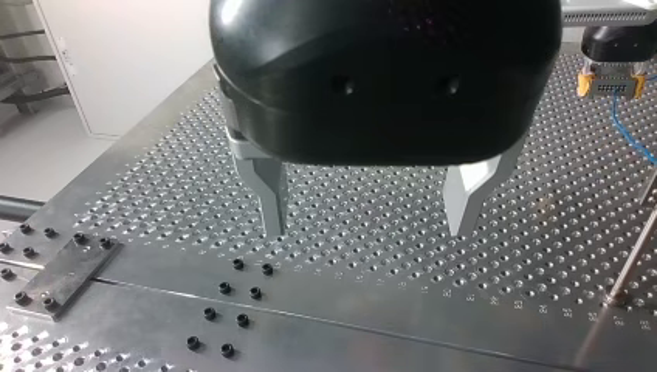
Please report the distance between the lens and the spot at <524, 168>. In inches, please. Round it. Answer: Its depth is about 22in.
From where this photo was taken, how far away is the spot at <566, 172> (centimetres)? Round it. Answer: About 56cm.
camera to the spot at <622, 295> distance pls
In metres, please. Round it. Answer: Its depth is about 0.41m.
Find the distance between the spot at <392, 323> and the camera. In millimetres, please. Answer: The spot at <392, 323> sits about 396mm away.
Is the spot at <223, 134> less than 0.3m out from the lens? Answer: no
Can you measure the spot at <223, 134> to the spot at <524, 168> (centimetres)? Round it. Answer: approx 40cm
